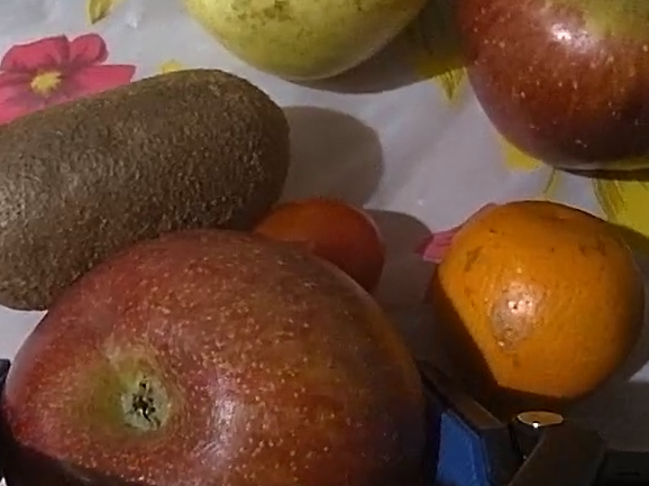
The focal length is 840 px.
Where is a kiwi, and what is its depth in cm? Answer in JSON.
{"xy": [48, 192], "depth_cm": 14.5}
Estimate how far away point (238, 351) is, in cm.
10.6
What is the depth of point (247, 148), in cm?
15.9
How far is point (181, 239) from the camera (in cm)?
12.3
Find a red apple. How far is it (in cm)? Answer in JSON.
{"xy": [211, 415], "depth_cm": 10.4}
